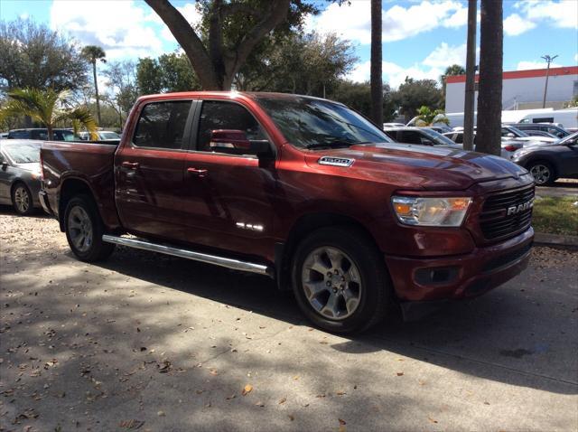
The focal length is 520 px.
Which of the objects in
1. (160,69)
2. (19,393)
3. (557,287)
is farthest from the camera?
(160,69)

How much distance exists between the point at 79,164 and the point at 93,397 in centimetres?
360

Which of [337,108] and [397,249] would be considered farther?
[337,108]

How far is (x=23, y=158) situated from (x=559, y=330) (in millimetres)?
10492

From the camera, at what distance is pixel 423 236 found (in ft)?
11.9

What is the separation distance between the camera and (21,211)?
10508 mm

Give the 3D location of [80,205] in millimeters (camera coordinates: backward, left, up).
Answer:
(-6320, 2527, 126)

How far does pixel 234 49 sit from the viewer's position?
12.1 metres

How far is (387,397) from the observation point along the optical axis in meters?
3.28

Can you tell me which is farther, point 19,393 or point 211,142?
point 211,142

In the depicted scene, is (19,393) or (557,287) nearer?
(19,393)

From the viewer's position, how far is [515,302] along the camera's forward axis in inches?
194

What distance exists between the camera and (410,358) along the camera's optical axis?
383 cm

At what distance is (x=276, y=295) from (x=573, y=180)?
12641mm

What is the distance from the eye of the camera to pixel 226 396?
10.9 ft

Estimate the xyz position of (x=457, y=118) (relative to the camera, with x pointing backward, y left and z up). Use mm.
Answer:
(-40281, -13034, 7513)

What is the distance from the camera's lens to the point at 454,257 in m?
3.65

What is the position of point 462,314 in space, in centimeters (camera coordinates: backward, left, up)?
(-464, -155, -87)

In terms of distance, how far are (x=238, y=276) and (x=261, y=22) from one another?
7.26 meters

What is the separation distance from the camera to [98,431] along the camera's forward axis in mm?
2963

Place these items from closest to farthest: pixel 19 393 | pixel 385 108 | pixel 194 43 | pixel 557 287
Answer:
1. pixel 19 393
2. pixel 557 287
3. pixel 194 43
4. pixel 385 108

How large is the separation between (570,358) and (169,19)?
8.76 m

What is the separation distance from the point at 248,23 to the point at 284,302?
10686mm
